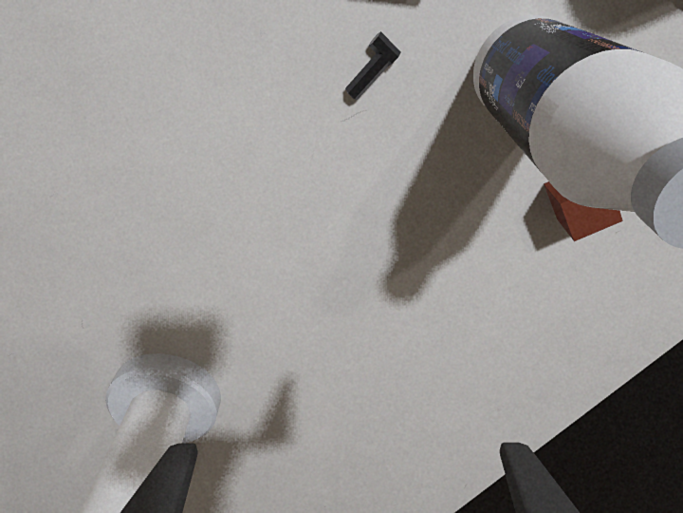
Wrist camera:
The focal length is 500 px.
From this vantage point, how far off is the cube at (x=581, y=216)? I need it in millimeters. 299
From this vantage point, how far off is the spot at (x=65, y=330)? I need it in millimeters. 389
From this vantage point, how far off is the bottle at (x=590, y=117)? I need it in millimeters. 165
From this vantage point, how far off is the hex key at (x=374, y=66)? I need it in millimeters. 275
